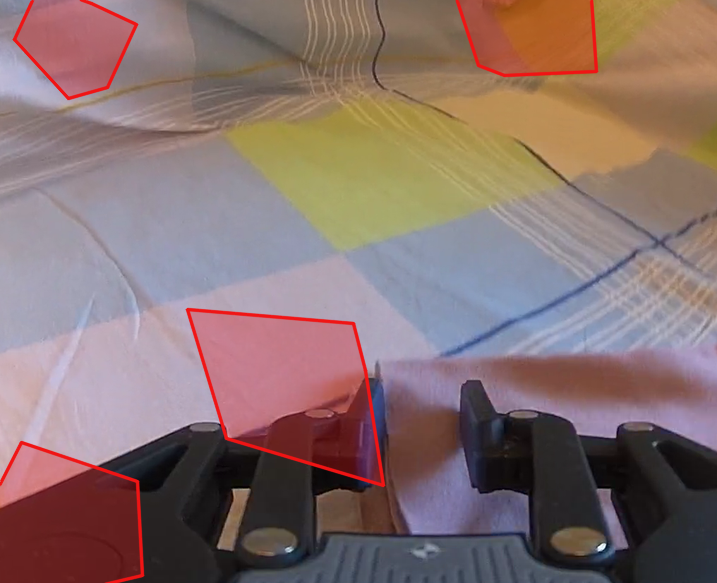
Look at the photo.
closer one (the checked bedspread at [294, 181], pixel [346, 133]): checked bedspread at [294, 181]
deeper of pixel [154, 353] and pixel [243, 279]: pixel [243, 279]
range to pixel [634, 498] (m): 0.074
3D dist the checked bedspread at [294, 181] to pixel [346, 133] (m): 0.071
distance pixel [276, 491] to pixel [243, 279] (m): 0.158
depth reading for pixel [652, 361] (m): 0.171
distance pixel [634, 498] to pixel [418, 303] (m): 0.154
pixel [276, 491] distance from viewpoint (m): 0.075
